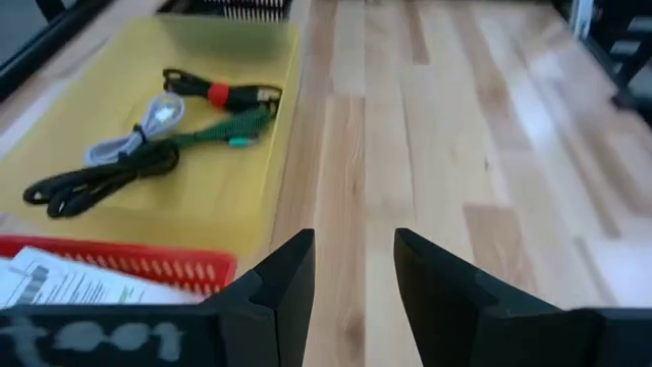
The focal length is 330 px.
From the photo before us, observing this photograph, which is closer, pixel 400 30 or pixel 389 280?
pixel 389 280

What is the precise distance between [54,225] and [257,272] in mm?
239

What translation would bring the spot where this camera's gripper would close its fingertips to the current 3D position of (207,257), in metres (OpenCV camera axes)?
(-0.082, 0.023, 0.087)

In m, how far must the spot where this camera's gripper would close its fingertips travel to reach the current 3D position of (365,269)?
0.155

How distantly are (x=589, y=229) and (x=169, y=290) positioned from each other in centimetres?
33.8

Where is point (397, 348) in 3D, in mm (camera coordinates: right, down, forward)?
(47, 109, 223)

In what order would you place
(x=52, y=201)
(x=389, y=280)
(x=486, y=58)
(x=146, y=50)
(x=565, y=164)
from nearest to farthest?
(x=52, y=201)
(x=389, y=280)
(x=565, y=164)
(x=146, y=50)
(x=486, y=58)

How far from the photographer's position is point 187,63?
0.402 m

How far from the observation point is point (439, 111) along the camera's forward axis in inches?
14.81

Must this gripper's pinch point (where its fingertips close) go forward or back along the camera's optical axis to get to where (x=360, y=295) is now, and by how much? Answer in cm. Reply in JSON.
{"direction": "forward", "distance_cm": 13.5}

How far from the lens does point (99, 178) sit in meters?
0.193

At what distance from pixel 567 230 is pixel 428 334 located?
275mm

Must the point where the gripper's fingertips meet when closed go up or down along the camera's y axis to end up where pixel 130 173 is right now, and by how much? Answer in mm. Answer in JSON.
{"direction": "up", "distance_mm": 28}

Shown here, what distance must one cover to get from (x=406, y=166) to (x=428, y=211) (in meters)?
0.054

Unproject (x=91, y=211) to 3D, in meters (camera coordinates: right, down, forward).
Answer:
(-0.151, 0.016, 0.209)

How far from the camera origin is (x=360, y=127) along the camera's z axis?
355 millimetres

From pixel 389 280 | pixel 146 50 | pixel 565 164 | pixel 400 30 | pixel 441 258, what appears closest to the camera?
pixel 441 258

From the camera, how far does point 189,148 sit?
1.074 feet

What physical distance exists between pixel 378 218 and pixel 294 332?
0.220 meters

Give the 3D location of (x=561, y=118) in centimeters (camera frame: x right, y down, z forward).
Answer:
(26.9, -7.9, 37.6)

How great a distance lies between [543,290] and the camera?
0.823 feet

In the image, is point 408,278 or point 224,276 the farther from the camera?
point 224,276

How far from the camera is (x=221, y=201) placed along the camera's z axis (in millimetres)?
290

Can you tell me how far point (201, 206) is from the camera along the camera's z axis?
286mm

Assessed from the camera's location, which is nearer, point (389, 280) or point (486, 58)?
point (389, 280)

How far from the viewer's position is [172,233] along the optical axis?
0.221m

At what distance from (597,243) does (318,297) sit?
0.791 ft
